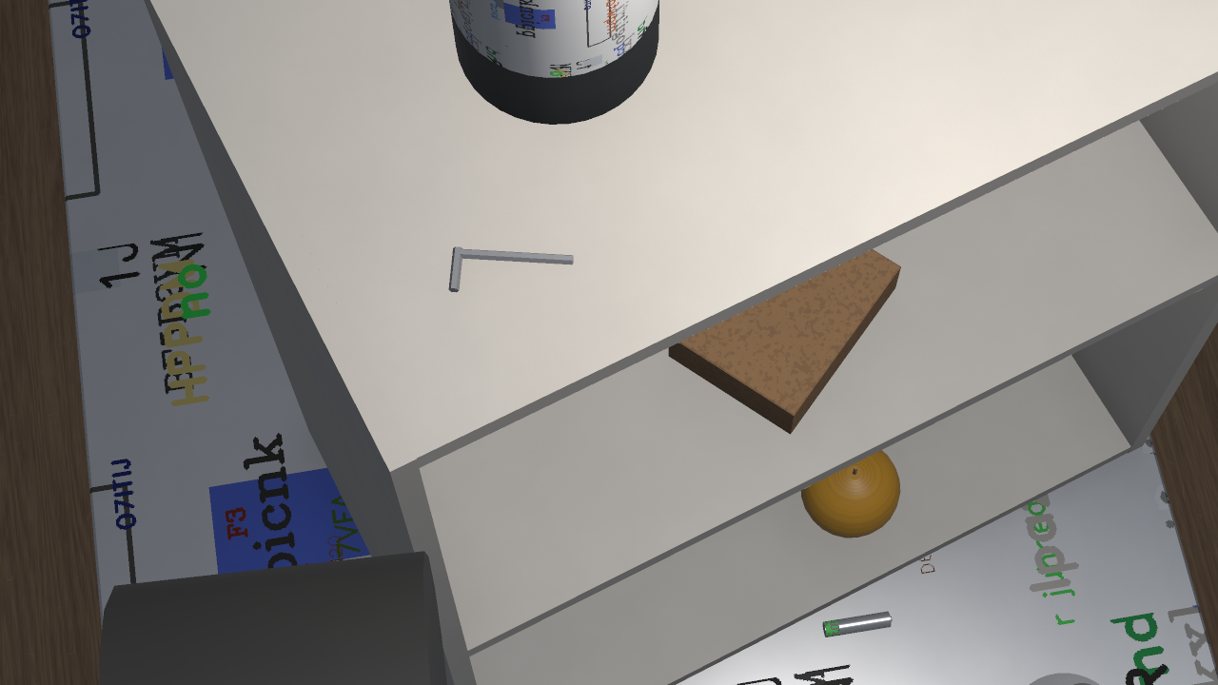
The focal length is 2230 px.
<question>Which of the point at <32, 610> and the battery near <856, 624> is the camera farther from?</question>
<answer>The point at <32, 610> is the more distant one.</answer>
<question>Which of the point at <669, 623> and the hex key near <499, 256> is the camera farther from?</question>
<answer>The point at <669, 623> is the more distant one.</answer>
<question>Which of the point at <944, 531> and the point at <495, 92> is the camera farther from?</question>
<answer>The point at <944, 531> is the more distant one.</answer>
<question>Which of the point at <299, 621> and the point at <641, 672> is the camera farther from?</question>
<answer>The point at <641, 672> is the more distant one.</answer>
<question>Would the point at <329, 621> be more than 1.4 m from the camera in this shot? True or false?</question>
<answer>False</answer>
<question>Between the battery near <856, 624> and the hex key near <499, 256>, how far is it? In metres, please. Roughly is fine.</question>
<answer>Best guess: 0.6 m.</answer>
